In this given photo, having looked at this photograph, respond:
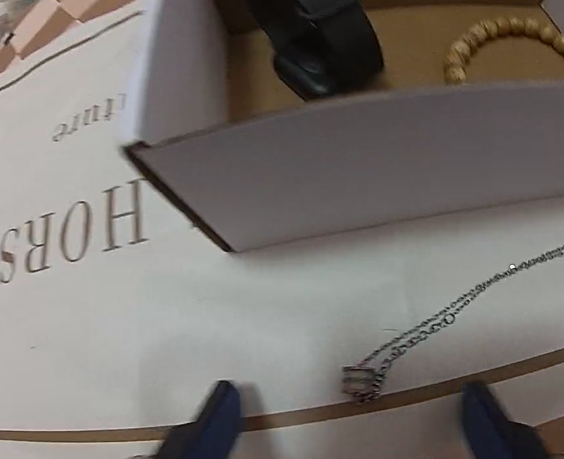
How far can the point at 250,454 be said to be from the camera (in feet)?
0.389

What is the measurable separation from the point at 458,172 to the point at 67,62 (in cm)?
23.8

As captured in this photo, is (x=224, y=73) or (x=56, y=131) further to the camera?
(x=56, y=131)

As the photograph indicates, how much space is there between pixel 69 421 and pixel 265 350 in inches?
3.65

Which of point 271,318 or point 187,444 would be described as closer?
point 187,444

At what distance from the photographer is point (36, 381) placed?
0.145m

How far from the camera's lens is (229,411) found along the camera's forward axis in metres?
0.103

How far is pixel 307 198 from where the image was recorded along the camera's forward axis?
0.110 meters

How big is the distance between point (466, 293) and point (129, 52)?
0.686 ft

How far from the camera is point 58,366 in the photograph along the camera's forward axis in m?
0.145

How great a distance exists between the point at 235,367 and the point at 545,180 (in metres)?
0.123

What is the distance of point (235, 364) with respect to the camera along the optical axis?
0.130m

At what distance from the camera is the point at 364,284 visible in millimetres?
130

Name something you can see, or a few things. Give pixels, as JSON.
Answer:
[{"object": "thin necklace", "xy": [468, 304]}]

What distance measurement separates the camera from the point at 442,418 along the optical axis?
110 millimetres

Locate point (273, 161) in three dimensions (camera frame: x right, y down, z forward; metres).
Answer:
(-0.002, -0.015, 0.091)

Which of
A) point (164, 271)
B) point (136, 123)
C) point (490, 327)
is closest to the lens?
point (136, 123)

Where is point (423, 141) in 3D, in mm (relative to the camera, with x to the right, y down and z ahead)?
(32, -21, 88)
